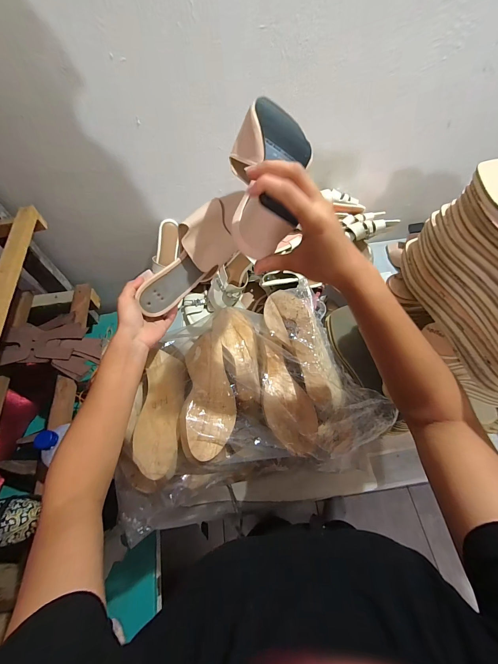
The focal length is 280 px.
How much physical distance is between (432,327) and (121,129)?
0.698 metres

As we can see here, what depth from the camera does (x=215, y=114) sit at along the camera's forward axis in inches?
22.50

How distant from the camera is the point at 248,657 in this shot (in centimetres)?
65.9

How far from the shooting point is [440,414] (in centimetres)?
29.6

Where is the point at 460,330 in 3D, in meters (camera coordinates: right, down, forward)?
(0.252, -0.002, 0.333)

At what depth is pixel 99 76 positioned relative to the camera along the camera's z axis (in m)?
0.515

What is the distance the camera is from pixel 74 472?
32.5cm

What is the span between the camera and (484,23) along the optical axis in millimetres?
521

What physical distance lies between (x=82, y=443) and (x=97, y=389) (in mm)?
64

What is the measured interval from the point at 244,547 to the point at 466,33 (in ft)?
4.168

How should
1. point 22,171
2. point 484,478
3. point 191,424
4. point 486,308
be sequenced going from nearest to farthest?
point 484,478
point 486,308
point 191,424
point 22,171

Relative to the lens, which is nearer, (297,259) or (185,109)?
(297,259)

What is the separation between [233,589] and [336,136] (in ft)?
3.863

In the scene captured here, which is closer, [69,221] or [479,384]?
[479,384]

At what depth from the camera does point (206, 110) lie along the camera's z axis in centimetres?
56.7

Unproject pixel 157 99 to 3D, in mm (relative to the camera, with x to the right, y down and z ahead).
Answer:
(-180, -460, 552)

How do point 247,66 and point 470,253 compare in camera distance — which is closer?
point 470,253

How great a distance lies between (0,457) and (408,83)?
1321 mm

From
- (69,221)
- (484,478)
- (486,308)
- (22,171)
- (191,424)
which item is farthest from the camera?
(69,221)

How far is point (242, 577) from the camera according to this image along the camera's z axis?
29.53 inches

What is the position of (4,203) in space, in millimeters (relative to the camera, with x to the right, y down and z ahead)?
(-607, -319, 691)

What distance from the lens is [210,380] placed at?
43.4 cm

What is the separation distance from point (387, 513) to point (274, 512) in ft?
1.701
